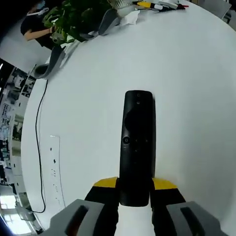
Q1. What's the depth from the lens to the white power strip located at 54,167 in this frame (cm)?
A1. 21.1 centimetres.

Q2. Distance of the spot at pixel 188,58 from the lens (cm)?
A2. 13.1 centimetres.

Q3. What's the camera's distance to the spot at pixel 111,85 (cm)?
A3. 18.1 centimetres.

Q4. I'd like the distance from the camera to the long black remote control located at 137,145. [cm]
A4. 11.3 centimetres.

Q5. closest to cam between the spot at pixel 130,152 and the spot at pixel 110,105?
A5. The spot at pixel 130,152.

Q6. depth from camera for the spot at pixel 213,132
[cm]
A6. 9.2 centimetres.

